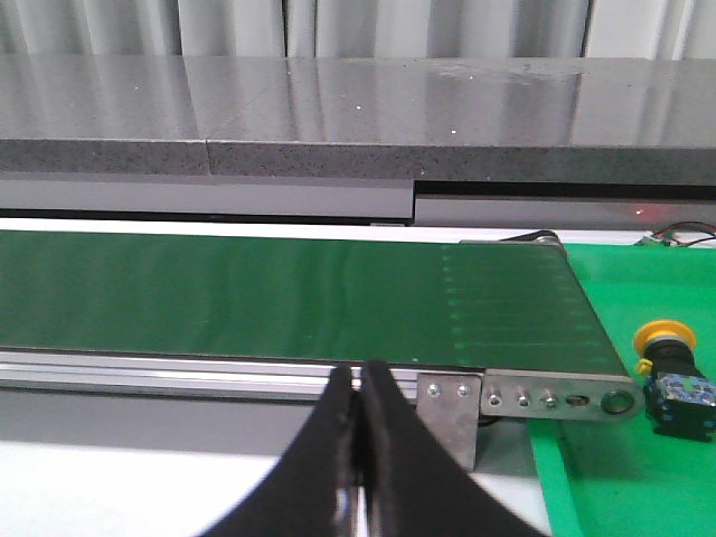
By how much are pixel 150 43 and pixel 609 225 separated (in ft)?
3.294

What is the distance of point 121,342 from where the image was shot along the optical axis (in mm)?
318

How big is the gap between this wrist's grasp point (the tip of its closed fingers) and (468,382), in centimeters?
18.5

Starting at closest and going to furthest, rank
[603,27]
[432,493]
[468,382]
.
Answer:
1. [432,493]
2. [468,382]
3. [603,27]

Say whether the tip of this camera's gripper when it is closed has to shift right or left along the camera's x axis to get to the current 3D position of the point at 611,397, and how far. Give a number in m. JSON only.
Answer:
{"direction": "right", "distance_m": 0.128}

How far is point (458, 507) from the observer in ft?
0.216

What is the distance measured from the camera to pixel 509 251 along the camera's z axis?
16.09 inches

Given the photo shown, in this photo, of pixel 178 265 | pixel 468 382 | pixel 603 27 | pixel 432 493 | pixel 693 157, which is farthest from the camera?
pixel 603 27

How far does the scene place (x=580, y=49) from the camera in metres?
1.085

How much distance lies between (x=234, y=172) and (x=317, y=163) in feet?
0.299

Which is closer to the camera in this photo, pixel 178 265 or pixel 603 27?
pixel 178 265

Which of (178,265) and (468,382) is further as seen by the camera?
(178,265)

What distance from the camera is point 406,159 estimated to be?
1.882 feet

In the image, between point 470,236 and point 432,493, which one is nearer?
point 432,493

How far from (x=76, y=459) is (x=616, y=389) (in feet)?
1.028

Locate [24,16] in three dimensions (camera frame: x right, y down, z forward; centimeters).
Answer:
(-69.6, -49.5, 113.4)

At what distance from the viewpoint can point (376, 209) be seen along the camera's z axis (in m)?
0.615

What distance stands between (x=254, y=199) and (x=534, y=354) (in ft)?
1.320

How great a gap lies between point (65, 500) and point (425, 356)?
21.8 cm

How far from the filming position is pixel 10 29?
117.8 cm

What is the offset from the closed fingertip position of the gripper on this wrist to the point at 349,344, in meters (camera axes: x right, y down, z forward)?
(-0.008, 0.018, 0.195)

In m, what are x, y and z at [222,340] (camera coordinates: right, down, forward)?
(-0.081, 0.048, 0.318)

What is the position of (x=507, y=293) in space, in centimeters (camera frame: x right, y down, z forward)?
(9.4, 2.4, 35.7)

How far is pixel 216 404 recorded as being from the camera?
0.377 metres

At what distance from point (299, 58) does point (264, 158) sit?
0.580m

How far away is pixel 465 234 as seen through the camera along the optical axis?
593 mm

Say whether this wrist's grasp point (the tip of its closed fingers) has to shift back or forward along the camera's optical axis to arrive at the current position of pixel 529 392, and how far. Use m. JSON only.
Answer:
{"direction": "forward", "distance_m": 0.169}
